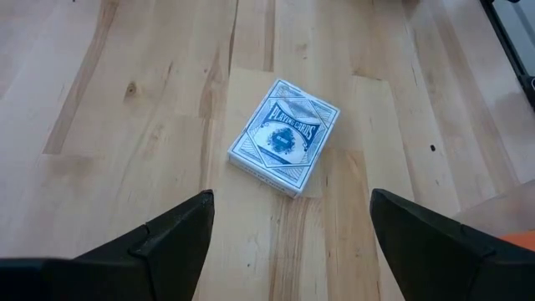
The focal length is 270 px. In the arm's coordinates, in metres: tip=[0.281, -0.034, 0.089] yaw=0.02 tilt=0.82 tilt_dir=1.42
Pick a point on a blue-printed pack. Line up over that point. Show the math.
Blue-printed pack: pixel (276, 149)
Where the gripper would land: (258, 239)
Offset right in the image ≈ 0.009 m
Offset up in the image ≈ 0.068 m
Image right, in the arm's axes = (cos(yaw), sin(yaw)) = (cos(0.02), sin(0.02)) = (1.000, 0.020)
Image up, in the arm's axes = (-sin(yaw), cos(yaw)) = (-0.020, 1.000)
Move = offset right × image right + offset up × image up = 0.009 × (1.000, 0.020) + 0.068 × (-0.020, 1.000) = (0.008, 0.068) m
New position = tip + move = (0.281, -0.034) + (0.008, 0.068) = (0.289, 0.034) m
Length of the move = √(0.008² + 0.068²) = 0.068 m
Lined up before the move (within 0.02 m)? 0.068 ≥ 0.02, so no
